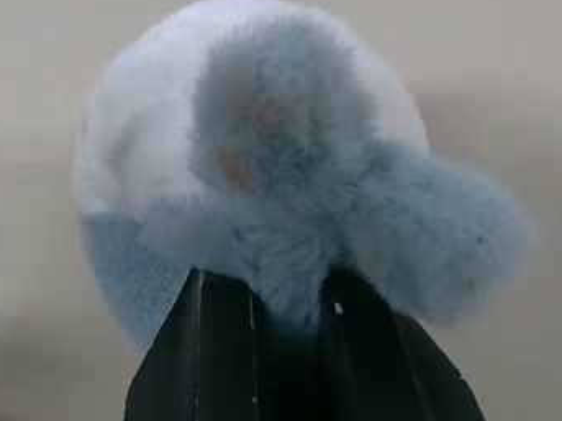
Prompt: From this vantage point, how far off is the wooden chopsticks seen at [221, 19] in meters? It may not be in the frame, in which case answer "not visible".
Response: not visible

